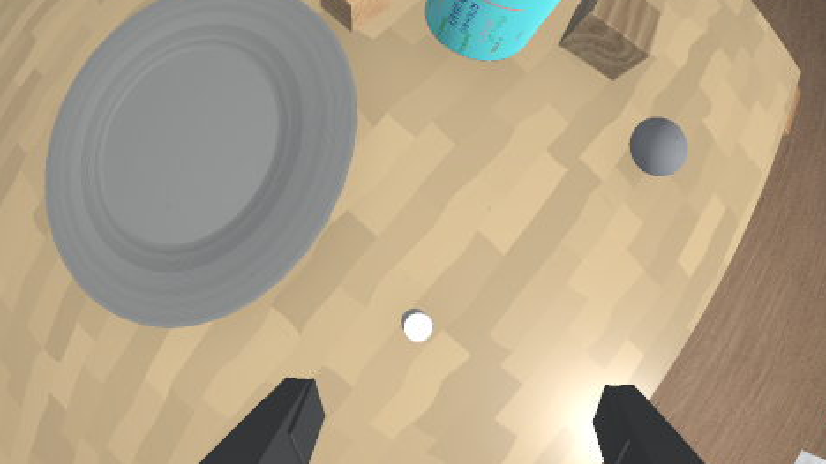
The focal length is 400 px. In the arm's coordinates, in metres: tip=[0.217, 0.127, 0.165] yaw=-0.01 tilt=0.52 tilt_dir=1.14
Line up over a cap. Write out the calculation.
Cap: pixel (415, 325)
Where the gripper would land: (413, 333)
Gap right in the picture ≈ 0.001 m
Gap up in the picture ≈ 0.004 m
Picture right, in the arm's axes = (cos(yaw), sin(yaw)) = (cos(-0.01), sin(-0.01)) = (1.000, -0.010)
Picture up, in the arm's axes = (-sin(yaw), cos(yaw)) = (0.010, 1.000)
Move = gap right × picture right + gap up × picture up = 0.001 × (1.000, -0.010) + 0.004 × (0.010, 1.000) = (0.001, 0.004) m
Target = tip + move = (0.217, 0.127) + (0.001, 0.004) = (0.218, 0.131) m
Length of the move = √(0.001² + 0.004²) = 0.004 m
Lined up to begin with (within 0.02 m)? 0.004 < 0.02, so yes
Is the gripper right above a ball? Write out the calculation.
Ball: pixel (659, 147)
Where the gripper would land: (413, 333)
Gap right in the picture ≈ 0.152 m
Gap up in the picture ≈ 0.118 m
Picture right, in the arm's axes = (cos(yaw), sin(yaw)) = (cos(-0.01), sin(-0.01)) = (1.000, -0.010)
Picture up, in the arm's axes = (-sin(yaw), cos(yaw)) = (0.010, 1.000)
Move = gap right × picture right + gap up × picture up = 0.152 × (1.000, -0.010) + 0.118 × (0.010, 1.000) = (0.153, 0.116) m
Target = tip + move = (0.217, 0.127) + (0.153, 0.116) = (0.370, 0.243) m
Length of the move = √(0.153² + 0.116²) = 0.192 m
Lined up (within 0.02 m)? 0.192 ≥ 0.02, so no
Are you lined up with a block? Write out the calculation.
Block: pixel (611, 29)
Where the gripper would land: (413, 333)
Gap right in the picture ≈ 0.115 m
Gap up in the picture ≈ 0.190 m
Picture right, in the arm's axes = (cos(yaw), sin(yaw)) = (cos(-0.01), sin(-0.01)) = (1.000, -0.010)
Picture up, in the arm's axes = (-sin(yaw), cos(yaw)) = (0.010, 1.000)
Move = gap right × picture right + gap up × picture up = 0.115 × (1.000, -0.010) + 0.190 × (0.010, 1.000) = (0.117, 0.189) m
Target = tip + move = (0.217, 0.127) + (0.117, 0.189) = (0.334, 0.316) m
Length of the move = √(0.117² + 0.189²) = 0.222 m
Lined up (within 0.02 m)? 0.222 ≥ 0.02, so no
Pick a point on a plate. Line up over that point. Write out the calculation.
Plate: pixel (200, 152)
Where the gripper would land: (413, 333)
Gap right in the picture ≈ -0.132 m
Gap up in the picture ≈ 0.104 m
Picture right, in the arm's axes = (cos(yaw), sin(yaw)) = (cos(-0.01), sin(-0.01)) = (1.000, -0.010)
Picture up, in the arm's axes = (-sin(yaw), cos(yaw)) = (0.010, 1.000)
Move = gap right × picture right + gap up × picture up = -0.132 × (1.000, -0.010) + 0.104 × (0.010, 1.000) = (-0.131, 0.105) m
Target = tip + move = (0.217, 0.127) + (-0.131, 0.105) = (0.086, 0.232) m
Length of the move = √((-0.131)² + 0.105²) = 0.168 m
Lined up to begin with (within 0.02 m)? 0.168 ≥ 0.02, so no
